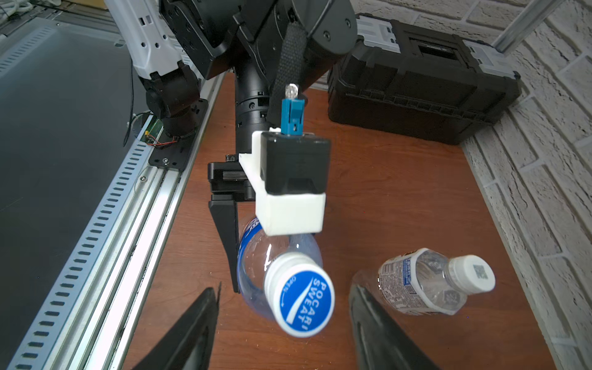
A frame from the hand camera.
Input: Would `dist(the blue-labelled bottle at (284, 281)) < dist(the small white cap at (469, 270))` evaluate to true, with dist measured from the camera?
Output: yes
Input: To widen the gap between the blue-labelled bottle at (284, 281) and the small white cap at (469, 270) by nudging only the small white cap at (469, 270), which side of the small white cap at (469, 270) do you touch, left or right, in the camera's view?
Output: left
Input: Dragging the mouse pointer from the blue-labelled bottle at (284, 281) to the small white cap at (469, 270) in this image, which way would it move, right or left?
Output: right
